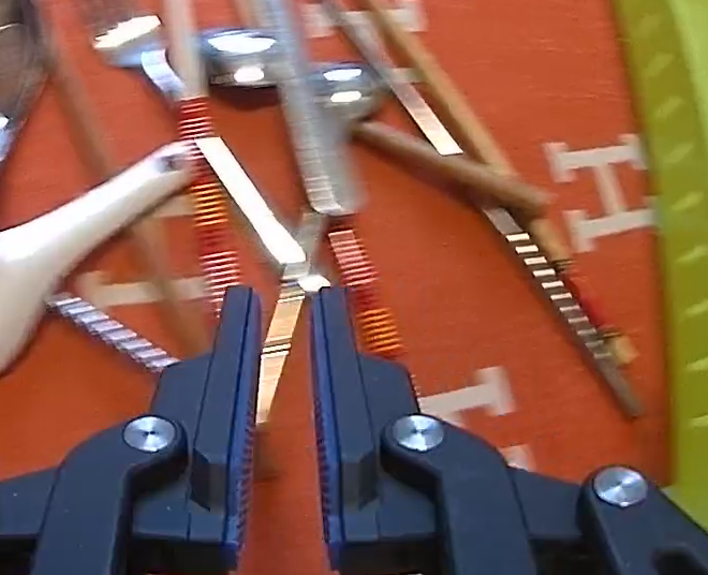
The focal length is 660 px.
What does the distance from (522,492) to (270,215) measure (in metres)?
0.15

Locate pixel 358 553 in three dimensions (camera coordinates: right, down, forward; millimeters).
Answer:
(1, 32, 75)

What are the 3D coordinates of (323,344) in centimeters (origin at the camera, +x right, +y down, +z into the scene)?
(-0.5, 0.9, 10.6)

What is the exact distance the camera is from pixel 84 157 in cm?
21.0

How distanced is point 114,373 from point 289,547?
7.7cm

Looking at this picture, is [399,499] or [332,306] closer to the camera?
[399,499]

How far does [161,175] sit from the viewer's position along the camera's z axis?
205 mm

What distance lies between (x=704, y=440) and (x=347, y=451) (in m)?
0.18

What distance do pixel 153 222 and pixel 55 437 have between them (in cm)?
7.8

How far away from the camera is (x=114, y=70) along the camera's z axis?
219 mm

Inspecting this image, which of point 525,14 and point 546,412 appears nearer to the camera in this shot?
point 546,412

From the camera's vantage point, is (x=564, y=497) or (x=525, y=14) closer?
(x=564, y=497)

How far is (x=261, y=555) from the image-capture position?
192 millimetres

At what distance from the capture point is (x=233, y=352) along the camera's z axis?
10.3 centimetres

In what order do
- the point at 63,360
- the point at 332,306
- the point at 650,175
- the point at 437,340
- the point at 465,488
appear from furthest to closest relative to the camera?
the point at 650,175, the point at 437,340, the point at 63,360, the point at 332,306, the point at 465,488

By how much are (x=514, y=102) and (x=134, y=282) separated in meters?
0.16

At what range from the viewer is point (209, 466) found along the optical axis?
0.08 metres

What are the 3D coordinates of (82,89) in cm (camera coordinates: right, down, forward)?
(-9.8, -6.8, 21.5)

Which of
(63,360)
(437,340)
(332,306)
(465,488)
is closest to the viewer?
(465,488)

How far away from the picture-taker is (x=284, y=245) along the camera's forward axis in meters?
0.21

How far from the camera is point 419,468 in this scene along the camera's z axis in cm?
8.0

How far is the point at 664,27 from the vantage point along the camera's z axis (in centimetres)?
23.0
